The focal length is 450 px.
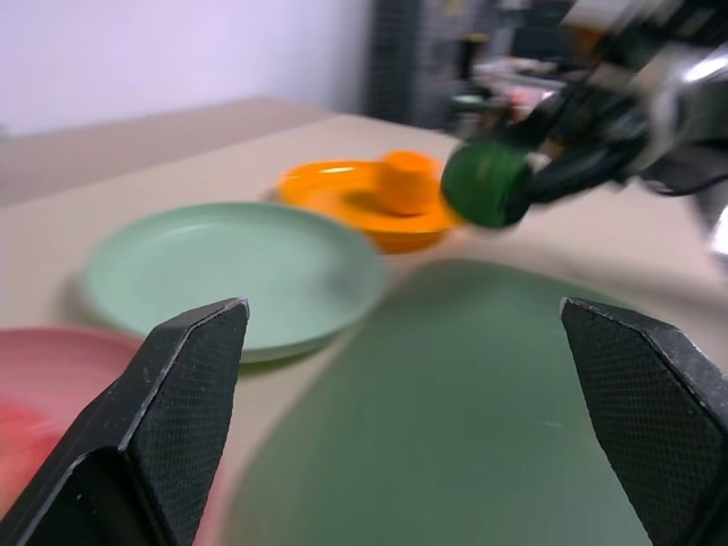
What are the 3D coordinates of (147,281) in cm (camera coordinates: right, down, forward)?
(-14.8, 0.4, 30.2)

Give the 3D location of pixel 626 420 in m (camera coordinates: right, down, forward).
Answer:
(0.046, 0.026, 0.078)

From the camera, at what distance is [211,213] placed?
0.381m

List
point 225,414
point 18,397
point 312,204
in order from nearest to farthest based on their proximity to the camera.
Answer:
1. point 225,414
2. point 18,397
3. point 312,204

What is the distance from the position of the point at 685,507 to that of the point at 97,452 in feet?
0.266

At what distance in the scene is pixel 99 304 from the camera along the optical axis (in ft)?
0.857

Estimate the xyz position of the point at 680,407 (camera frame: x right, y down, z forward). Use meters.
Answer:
(0.046, 0.019, 0.064)

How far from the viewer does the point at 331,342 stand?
0.276m

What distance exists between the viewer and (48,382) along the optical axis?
216 millimetres

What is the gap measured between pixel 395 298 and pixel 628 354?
252 mm

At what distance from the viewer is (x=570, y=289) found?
14.33 inches

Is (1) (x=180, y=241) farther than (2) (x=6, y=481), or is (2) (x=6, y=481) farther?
(1) (x=180, y=241)

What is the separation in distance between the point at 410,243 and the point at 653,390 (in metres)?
0.334

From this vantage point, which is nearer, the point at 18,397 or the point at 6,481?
the point at 6,481

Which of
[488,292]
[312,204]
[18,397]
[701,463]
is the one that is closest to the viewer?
[701,463]

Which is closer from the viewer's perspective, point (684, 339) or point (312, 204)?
point (684, 339)

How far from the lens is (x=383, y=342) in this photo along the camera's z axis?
281 mm

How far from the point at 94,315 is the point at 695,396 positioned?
295mm

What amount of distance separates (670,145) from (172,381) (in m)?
0.303

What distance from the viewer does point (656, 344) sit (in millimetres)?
69

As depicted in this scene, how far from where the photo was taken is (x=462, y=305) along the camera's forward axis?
326mm

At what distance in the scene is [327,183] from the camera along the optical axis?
509 mm

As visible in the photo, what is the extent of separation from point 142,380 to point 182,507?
0.067ft
